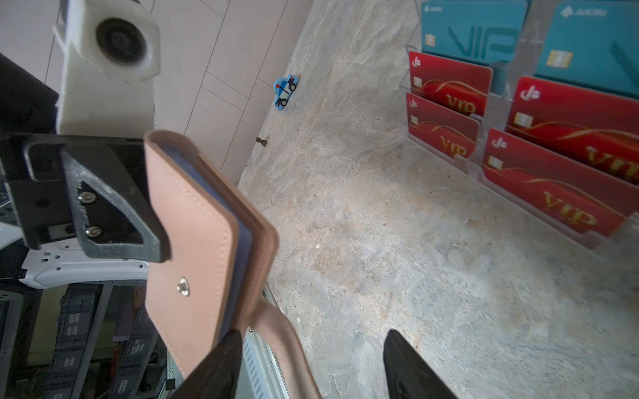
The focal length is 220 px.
To get to the red card at (451, 82), what vertical direction in the photo does the tan card holder at (189, 281) need to move in? up
To get to the red card at (451, 82) in this view, which way must the tan card holder at (189, 281) slide, left or right? right
If a person carried the tan card holder at (189, 281) to the red card at (451, 82), would they be moving it farther from the camera or closer to the camera? farther
